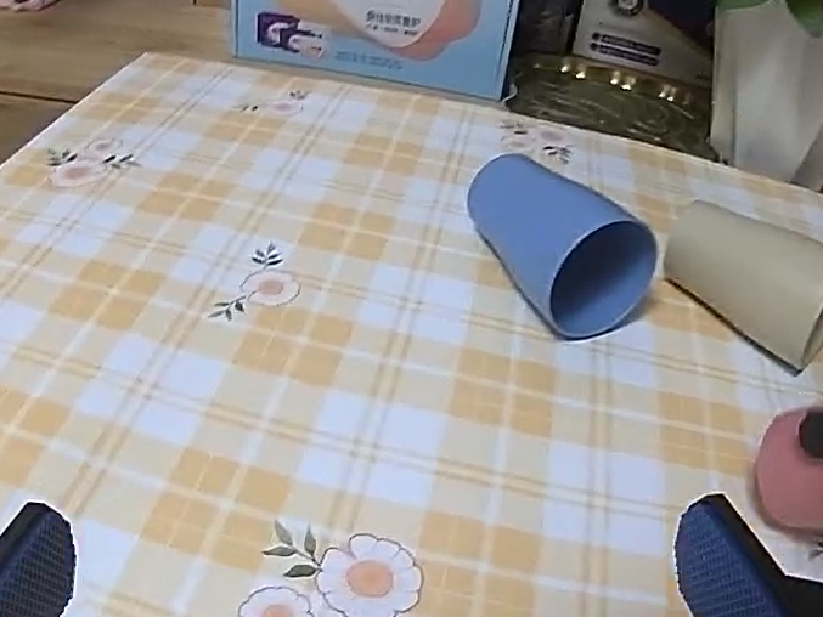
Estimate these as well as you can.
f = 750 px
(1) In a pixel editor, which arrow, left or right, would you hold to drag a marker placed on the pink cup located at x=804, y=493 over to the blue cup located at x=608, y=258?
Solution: Left
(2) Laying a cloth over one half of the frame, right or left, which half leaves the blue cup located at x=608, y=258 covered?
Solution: Right
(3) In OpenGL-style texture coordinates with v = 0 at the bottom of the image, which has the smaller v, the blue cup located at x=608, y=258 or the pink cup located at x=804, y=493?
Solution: The pink cup
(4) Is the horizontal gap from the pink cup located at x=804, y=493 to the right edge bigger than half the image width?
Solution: No
